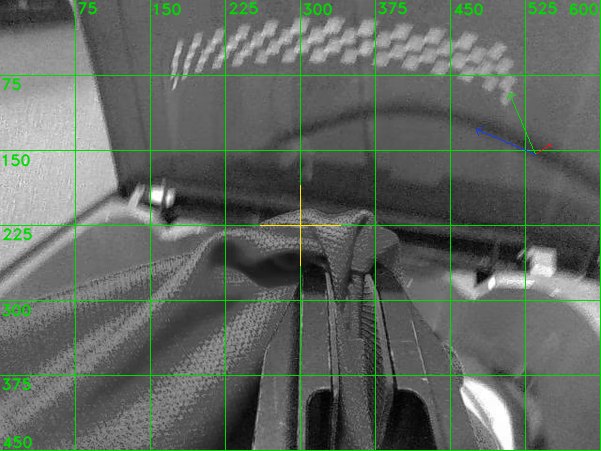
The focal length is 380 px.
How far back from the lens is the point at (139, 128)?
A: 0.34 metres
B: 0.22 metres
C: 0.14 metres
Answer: A
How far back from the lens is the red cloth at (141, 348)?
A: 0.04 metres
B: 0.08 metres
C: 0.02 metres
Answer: B
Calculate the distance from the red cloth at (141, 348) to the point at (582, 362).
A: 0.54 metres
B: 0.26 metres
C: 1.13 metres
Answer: B
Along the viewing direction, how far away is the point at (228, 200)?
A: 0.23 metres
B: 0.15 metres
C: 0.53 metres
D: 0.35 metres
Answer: D
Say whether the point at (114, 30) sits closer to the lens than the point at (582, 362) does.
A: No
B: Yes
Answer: A
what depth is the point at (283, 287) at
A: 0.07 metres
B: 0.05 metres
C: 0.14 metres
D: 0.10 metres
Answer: D
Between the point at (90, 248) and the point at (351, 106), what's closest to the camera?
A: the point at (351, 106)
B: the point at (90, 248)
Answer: A
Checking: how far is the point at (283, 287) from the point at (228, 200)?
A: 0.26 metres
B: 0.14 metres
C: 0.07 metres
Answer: A
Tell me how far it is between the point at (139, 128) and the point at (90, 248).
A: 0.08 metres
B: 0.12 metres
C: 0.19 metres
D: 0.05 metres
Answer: B
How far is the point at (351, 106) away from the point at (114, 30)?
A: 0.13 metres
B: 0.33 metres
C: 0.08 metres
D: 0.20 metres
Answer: D
